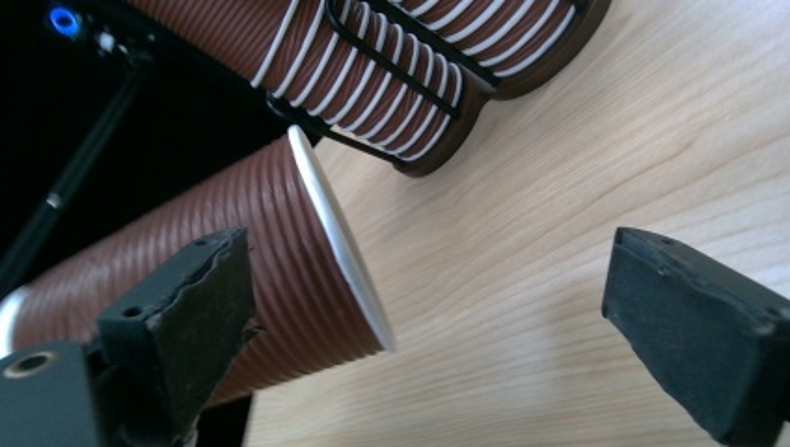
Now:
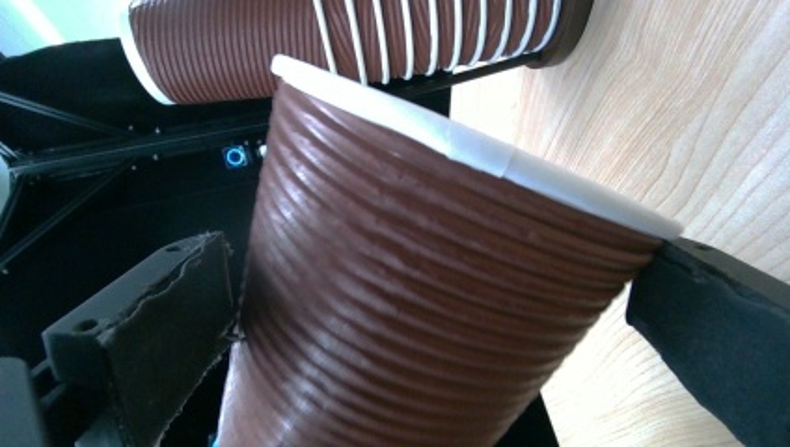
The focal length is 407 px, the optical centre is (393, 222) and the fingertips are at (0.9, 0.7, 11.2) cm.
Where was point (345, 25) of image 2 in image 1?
[295, 50]
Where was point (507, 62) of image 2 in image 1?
[382, 153]
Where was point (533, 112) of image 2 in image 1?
[376, 195]
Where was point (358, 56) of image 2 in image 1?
[288, 76]
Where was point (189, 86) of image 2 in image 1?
out of view
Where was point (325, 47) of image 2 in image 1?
[269, 52]
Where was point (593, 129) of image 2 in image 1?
[405, 234]
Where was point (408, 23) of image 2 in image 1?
[338, 84]
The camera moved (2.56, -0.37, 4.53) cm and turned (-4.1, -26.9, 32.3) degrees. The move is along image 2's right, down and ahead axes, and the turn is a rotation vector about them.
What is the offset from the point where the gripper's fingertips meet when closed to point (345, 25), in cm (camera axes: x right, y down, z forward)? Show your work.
Match in image 1: (295, 50)
Lens distortion: small
With the camera's turn undone = (295, 50) rotated by (4.1, 26.9, -32.3) degrees = (395, 52)
Disparity in x = 395 - 345 = 50 px
Pixels from centre = 395 - 393 = 2 px
Depth = (focal length × move right - pixels from centre × move ahead) / disparity = (407 × 2.56 - 2 × 4.53) / 50 = (1041.92 - 9.06) / 50 = 1032.86 / 50 = 20.7 cm
Right of the camera = (x - centre x) × depth / focal length = (345 - 393) × 20.7 / 407 = -2.4 cm
Down from the camera = (y - centre y) × depth / focal length = (25 - 222) × 20.7 / 407 = -10.0 cm
Offset = (right, down, depth) - fingertips = (-2.4, -10.0, 20.7) - (0.9, 0.7, 11.2) = (-3.3, -10.7, 9.5) cm
Between the fingers? no
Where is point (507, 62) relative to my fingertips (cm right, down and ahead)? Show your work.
Match in image 1: (382, 153)
Lens distortion: small, but the point shifts too little to triangulate reliably
Estimated depth ≈ 25.7 cm
Right of the camera = (x - centre x) × depth / focal length = (507 - 393) × 25.7 / 407 = 7.2 cm
Down from the camera = (y - centre y) × depth / focal length = (62 - 222) × 25.7 / 407 = -10.1 cm
Offset = (right, down, depth) - fingertips = (7.2, -10.1, 25.7) - (0.9, 0.7, 11.2) = (6.3, -10.8, 14.5) cm
Between the fingers? no
